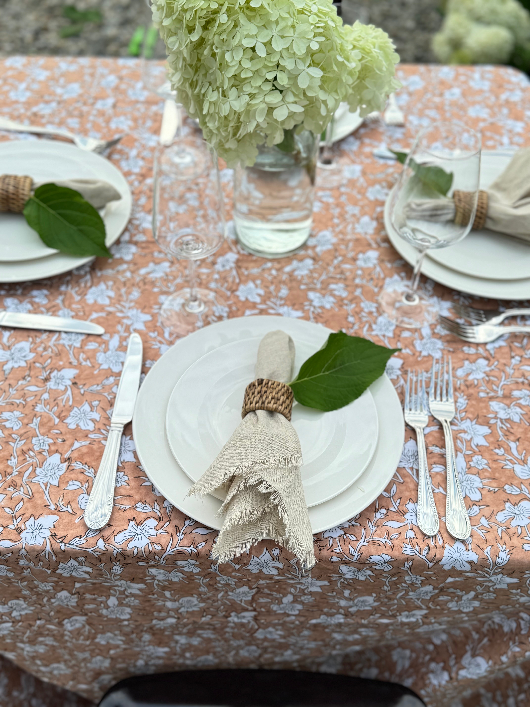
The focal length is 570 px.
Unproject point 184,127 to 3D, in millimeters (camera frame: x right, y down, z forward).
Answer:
(-170, -477, 1195)

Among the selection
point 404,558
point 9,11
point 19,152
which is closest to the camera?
point 404,558

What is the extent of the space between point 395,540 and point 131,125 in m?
0.99

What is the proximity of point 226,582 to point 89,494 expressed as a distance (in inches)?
7.8

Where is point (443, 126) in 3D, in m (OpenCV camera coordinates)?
(0.28, -0.35, 0.88)

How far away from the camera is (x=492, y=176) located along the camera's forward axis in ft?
3.45

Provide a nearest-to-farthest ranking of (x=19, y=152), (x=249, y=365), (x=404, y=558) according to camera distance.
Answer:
(x=404, y=558) → (x=249, y=365) → (x=19, y=152)

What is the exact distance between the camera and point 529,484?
0.70m

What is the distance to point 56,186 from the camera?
0.89 m

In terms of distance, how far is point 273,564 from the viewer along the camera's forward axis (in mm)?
653

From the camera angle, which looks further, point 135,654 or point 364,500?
point 135,654

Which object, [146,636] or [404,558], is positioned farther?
[146,636]

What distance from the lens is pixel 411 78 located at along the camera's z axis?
4.40 feet

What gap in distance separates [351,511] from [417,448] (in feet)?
0.48

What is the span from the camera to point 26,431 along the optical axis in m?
0.74

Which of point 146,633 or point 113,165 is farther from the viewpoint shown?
point 113,165

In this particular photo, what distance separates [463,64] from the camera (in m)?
2.60

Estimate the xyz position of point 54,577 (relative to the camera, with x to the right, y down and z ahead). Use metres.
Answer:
(-0.25, 0.27, 0.67)

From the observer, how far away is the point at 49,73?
1.31 metres

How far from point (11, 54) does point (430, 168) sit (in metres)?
3.08

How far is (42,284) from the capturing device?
0.91 m

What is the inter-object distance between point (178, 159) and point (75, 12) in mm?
2855

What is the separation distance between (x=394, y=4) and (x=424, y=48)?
547 mm
